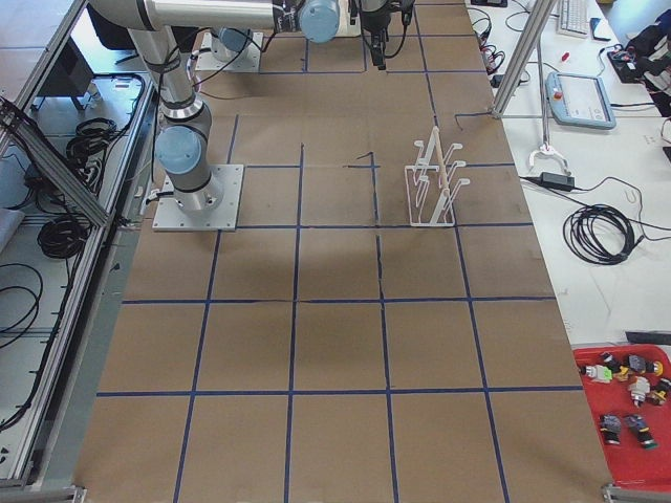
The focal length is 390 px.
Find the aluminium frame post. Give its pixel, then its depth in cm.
(537, 24), 110.4 cm
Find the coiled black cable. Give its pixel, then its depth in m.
(598, 234), 1.232 m
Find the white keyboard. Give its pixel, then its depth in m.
(576, 22), 1.766 m
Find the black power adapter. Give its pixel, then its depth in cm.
(564, 181), 133.0 cm
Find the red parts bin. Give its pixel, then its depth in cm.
(628, 386), 100.2 cm
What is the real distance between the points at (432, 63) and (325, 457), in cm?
145.8
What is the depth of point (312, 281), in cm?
109.2
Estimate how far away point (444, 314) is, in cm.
103.8
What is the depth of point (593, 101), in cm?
152.2
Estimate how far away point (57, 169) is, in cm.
163.4
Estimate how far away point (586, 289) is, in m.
1.153
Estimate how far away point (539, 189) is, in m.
1.341
